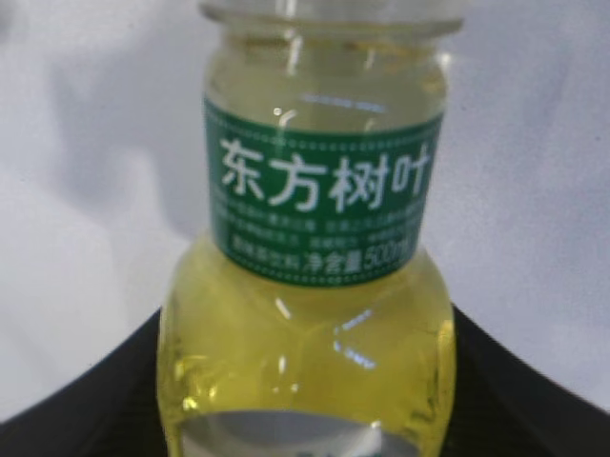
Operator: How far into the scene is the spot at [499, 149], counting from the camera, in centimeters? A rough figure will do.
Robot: approx. 12 centimeters
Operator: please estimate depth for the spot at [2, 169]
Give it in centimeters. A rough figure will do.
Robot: approx. 12 centimeters
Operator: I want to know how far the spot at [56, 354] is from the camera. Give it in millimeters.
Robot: approx. 158 millimeters
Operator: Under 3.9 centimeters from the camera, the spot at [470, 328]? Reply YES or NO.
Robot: NO
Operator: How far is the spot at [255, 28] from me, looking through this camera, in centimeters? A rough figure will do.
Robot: approx. 10 centimeters
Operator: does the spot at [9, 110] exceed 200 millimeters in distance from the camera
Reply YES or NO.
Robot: NO
